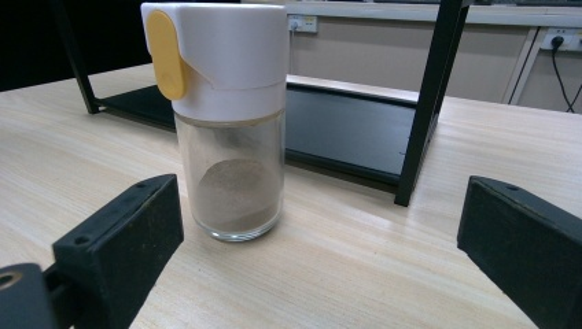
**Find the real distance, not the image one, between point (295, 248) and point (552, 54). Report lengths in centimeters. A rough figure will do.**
approx 140 centimeters

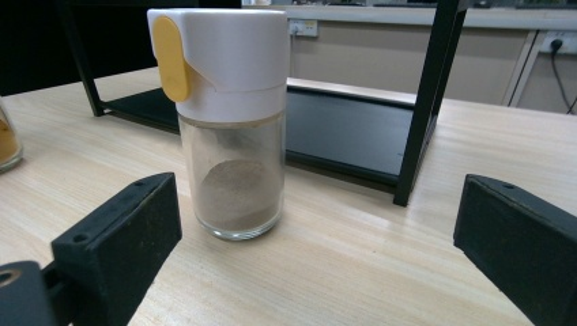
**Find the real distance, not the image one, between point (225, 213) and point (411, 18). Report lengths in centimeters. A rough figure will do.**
approx 139 centimeters

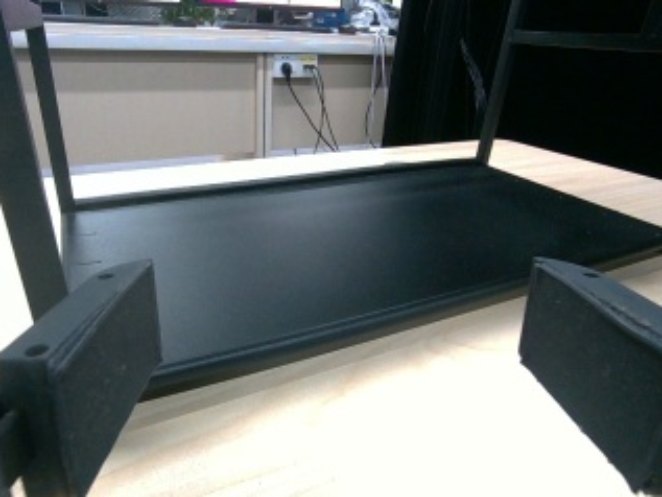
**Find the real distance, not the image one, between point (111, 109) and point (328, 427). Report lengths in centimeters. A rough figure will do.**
approx 135 centimeters

